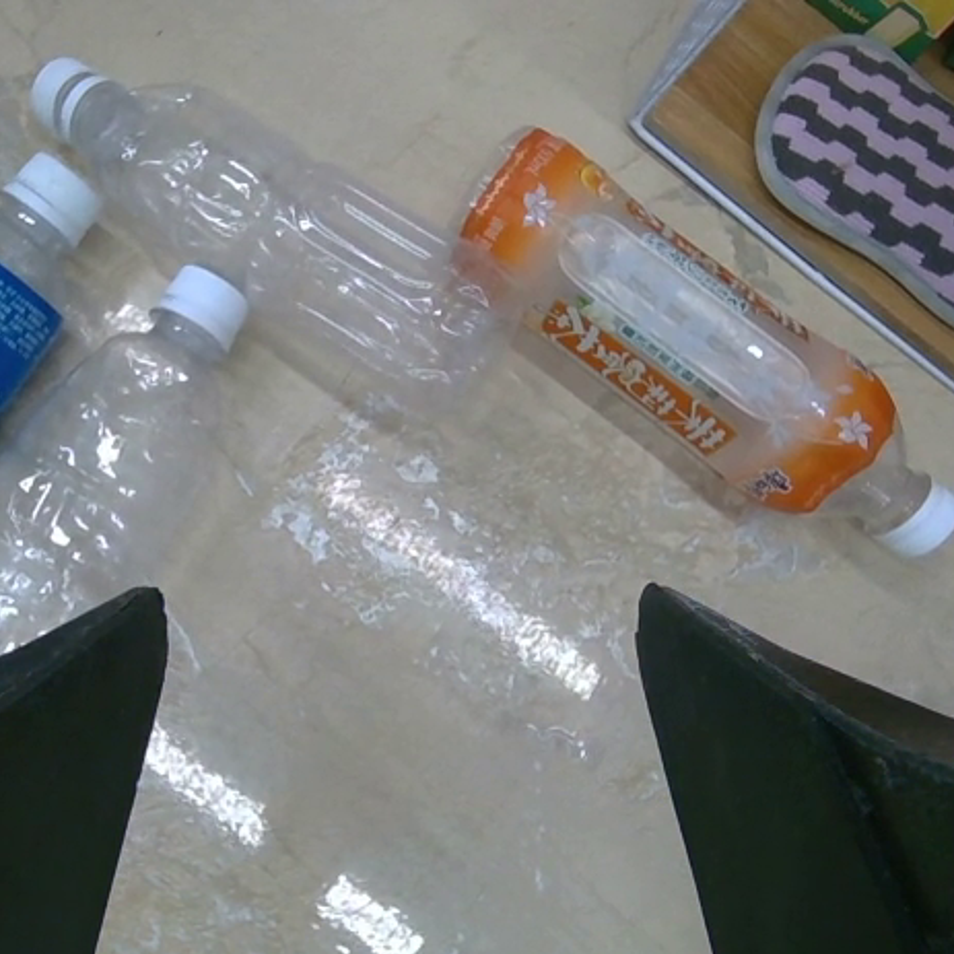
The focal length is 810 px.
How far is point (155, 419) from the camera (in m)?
0.284
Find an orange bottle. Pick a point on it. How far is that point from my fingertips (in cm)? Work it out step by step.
Where the fingertips would meet: pixel (400, 604), depth ≈ 14.9 cm
Orange bottle: pixel (769, 402), depth ≈ 28.9 cm
Ahead = object depth - fingertip depth = 28.9 - 14.9 = 14.0 cm
Right of the fingertips ≈ 13.1 cm
Down from the fingertips ≈ -5.5 cm
Total distance = √(ahead² + right² + down²) = √(14.0² + 13.1² + (-5.5)²) = 19.9 cm
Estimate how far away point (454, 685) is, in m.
0.328
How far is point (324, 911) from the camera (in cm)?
31.3
